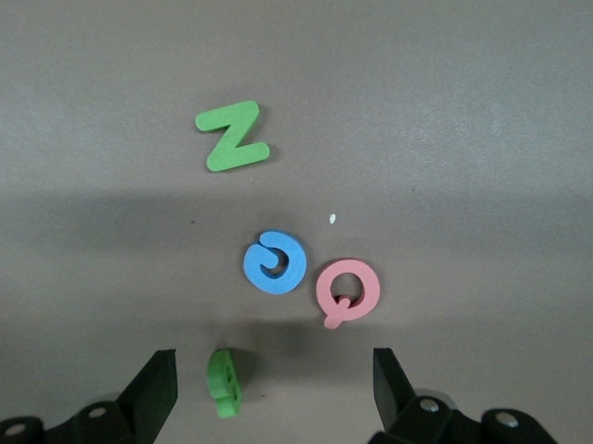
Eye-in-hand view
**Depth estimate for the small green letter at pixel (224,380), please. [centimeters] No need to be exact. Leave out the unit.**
18

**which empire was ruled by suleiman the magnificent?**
the ottoman empire

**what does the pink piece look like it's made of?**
it looks like it's made of foam or plastic.

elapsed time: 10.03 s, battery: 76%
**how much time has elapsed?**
10.03 s

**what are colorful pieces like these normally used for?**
teaching kids the alphabet

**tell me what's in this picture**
a few colorful toy letters are scattered on a plain grey surface, with two black gripper fingers at the bottom edge.

